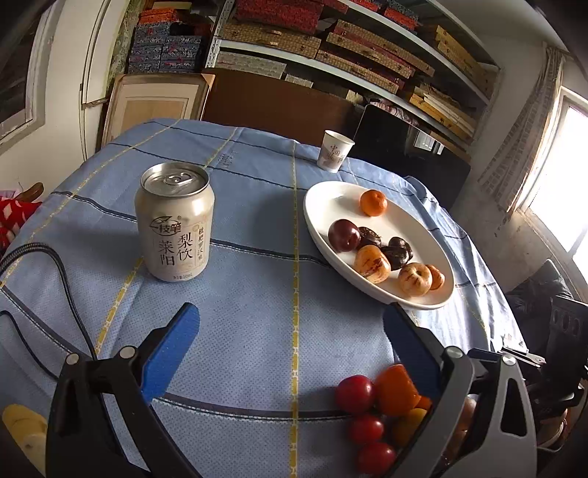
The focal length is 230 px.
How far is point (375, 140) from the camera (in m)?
1.158
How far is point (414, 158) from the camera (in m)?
1.218
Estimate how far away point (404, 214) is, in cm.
38.6
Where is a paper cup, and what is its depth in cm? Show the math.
Position in the image: (334, 151)
Edge pixels: (320, 146), (345, 158)
Span in the image = √((345 - 320)² + (158 - 146)²) = 28 px
True span ≈ 6.1 cm
Depth = focal length × true span / span in the image = 230 × 6.1 / 28 = 50.1 cm
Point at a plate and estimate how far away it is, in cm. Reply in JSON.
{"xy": [323, 206], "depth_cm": 33.1}
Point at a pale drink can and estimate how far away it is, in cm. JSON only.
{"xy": [175, 224], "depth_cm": 13.9}
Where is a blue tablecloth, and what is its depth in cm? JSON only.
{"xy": [257, 279], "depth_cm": 21.8}
